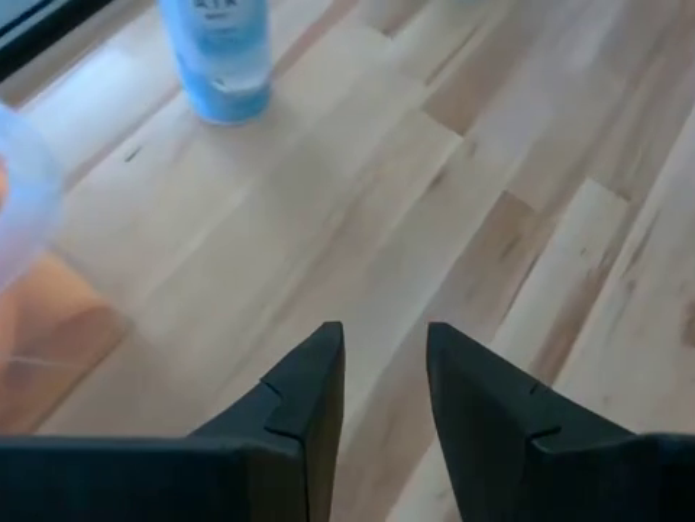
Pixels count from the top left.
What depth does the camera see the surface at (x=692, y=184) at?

About 34.4 cm from the camera.

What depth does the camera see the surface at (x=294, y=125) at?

About 32.9 cm from the camera.

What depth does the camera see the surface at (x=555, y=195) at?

About 32.8 cm from the camera.

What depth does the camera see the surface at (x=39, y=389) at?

About 24.3 cm from the camera.

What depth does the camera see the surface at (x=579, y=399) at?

About 27.7 cm from the camera.

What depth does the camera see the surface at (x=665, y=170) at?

About 34.6 cm from the camera.

